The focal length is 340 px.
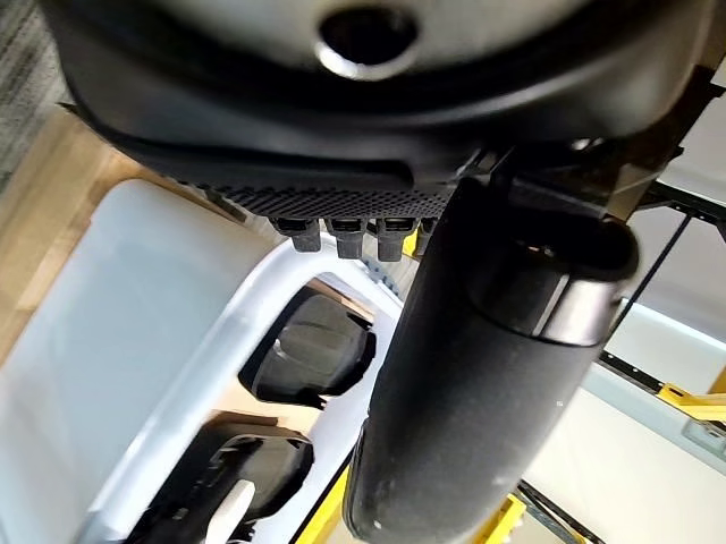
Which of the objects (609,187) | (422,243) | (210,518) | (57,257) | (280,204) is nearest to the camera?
(609,187)

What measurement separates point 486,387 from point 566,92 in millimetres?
54

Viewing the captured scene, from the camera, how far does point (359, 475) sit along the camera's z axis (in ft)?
0.34

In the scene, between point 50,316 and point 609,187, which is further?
point 50,316

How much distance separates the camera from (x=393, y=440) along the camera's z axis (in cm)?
8.6

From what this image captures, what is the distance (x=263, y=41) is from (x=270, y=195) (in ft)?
0.12

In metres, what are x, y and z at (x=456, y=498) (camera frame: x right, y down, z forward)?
(0.020, 0.054, 0.089)

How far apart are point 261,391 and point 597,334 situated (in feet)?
1.22

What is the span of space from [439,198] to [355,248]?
0.08m

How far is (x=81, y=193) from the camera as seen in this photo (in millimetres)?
449

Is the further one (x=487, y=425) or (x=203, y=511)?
(x=203, y=511)

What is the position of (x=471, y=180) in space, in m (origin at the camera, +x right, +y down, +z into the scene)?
(0.018, -0.021, 0.067)

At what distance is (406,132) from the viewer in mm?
56

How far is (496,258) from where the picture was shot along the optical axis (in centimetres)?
6.2

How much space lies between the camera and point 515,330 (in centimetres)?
6.5

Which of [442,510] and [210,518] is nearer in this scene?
[442,510]

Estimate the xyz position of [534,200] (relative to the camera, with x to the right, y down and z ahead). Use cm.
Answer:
(2.8, -1.6, 6.2)

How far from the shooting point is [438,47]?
47 mm

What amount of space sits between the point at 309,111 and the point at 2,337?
0.61 m

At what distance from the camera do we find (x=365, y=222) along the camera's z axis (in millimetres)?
137

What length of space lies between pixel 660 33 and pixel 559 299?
3.9cm

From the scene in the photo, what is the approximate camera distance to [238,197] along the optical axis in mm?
81

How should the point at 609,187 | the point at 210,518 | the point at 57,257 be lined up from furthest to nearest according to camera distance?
the point at 57,257
the point at 210,518
the point at 609,187
